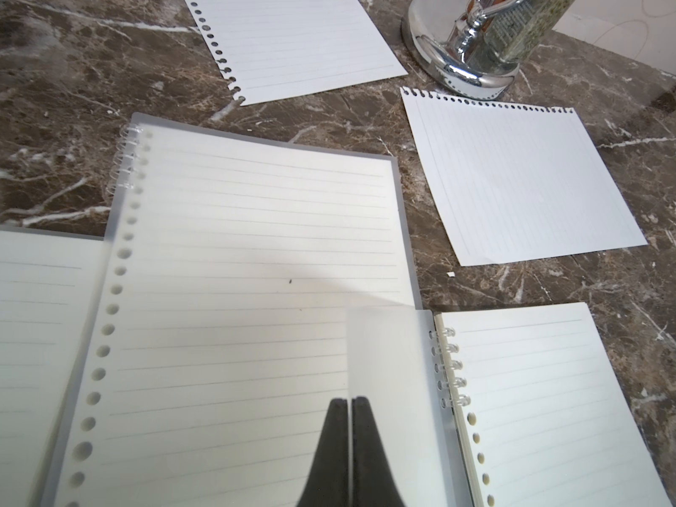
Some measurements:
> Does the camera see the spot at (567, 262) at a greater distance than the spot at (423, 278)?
yep
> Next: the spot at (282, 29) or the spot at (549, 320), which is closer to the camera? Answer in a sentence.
Between the spot at (282, 29) and the spot at (549, 320), the lens is nearest to the spot at (549, 320).
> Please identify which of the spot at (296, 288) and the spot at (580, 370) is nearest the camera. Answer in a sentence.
Comparing the spot at (296, 288) with the spot at (580, 370), the nearer to the camera is the spot at (296, 288).
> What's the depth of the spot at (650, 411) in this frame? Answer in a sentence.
The estimated depth of the spot at (650, 411) from the camera is 21.5 centimeters.
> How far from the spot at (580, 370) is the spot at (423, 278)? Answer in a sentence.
A string stretched from the spot at (423, 278) to the spot at (580, 370) would measure 13.7 centimeters.
